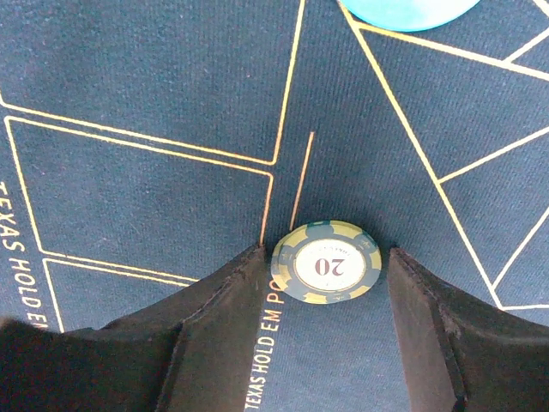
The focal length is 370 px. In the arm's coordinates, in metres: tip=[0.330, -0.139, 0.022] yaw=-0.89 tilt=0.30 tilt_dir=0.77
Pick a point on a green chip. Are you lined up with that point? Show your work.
Green chip: at (326, 257)
Going straight down, the gripper lands at: (325, 253)
Error right in the picture ≈ 0.000 m
Error up in the picture ≈ 0.004 m
Picture right, in the arm's axes = (cos(yaw), sin(yaw)) = (cos(-0.89), sin(-0.89)) = (0.629, -0.777)
Picture up, in the arm's axes = (-sin(yaw), cos(yaw)) = (0.777, 0.629)
Move = error right * picture right + error up * picture up = 0.000 * (0.629, -0.777) + 0.004 * (0.777, 0.629) = (0.003, 0.003) m
New position = tip + move = (0.330, -0.139) + (0.003, 0.003) = (0.333, -0.136) m
Length of the move = sqrt(0.003^2 + 0.003^2) = 0.004 m
Lined up (within 0.02 m)? 0.004 < 0.02, so yes
